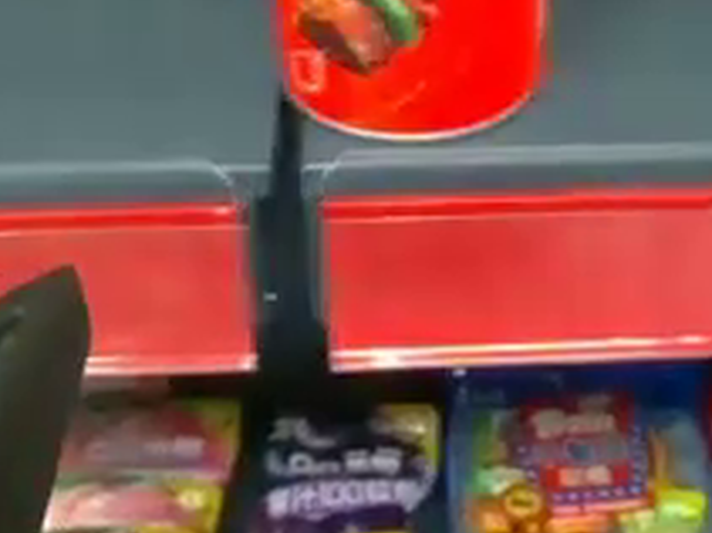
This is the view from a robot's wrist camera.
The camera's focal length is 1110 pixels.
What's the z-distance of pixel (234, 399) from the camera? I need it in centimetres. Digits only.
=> 69.7
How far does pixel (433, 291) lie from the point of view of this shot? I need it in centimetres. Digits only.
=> 23.9
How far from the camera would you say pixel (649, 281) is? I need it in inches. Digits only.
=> 9.3
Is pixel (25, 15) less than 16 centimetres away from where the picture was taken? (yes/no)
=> No.
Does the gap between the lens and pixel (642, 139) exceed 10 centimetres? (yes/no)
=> Yes.
